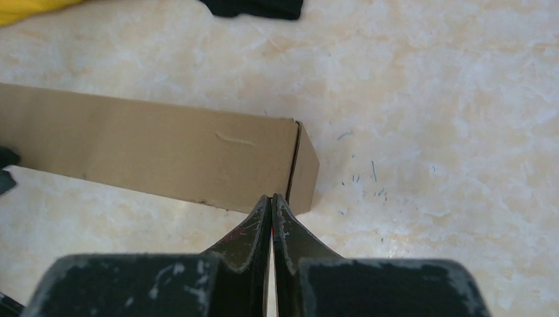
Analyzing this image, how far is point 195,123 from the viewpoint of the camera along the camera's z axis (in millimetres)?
182

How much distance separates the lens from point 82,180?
0.407m

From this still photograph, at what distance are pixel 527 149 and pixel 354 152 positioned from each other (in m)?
0.186

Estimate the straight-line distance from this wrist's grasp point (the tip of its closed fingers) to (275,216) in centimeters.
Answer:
3.9

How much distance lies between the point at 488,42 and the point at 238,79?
308mm

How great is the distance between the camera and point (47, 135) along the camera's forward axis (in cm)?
20.2

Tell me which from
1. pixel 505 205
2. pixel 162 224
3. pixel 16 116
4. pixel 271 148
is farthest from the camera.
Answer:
pixel 162 224

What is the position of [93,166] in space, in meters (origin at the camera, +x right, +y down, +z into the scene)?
(-0.126, 0.004, 0.192)

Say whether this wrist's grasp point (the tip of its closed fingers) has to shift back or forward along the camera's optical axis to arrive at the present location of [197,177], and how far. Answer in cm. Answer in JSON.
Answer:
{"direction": "forward", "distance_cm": 2.7}

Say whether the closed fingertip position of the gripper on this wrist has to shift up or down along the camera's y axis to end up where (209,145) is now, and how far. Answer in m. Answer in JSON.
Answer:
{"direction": "up", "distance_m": 0.030}

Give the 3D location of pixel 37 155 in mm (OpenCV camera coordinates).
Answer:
(-172, -3, 200)

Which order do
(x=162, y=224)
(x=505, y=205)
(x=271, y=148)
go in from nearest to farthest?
(x=271, y=148)
(x=505, y=205)
(x=162, y=224)

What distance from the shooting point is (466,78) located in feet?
1.088

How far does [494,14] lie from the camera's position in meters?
0.336

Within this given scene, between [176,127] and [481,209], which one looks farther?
[481,209]

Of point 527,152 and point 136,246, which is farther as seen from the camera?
point 136,246

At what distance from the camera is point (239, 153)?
0.569 feet

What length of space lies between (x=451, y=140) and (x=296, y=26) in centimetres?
24.1

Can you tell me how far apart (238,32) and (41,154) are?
0.284m

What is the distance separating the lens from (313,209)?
0.342m

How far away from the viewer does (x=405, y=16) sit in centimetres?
35.6

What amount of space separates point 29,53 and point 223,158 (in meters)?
0.501

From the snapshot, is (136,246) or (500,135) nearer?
(500,135)

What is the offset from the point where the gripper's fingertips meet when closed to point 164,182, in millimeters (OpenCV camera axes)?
(-69, -6, 30)

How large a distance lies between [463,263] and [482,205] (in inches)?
2.61

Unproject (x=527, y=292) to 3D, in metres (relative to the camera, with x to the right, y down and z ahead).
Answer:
(0.255, 0.135, 0.290)

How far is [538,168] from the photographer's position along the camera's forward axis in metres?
0.305
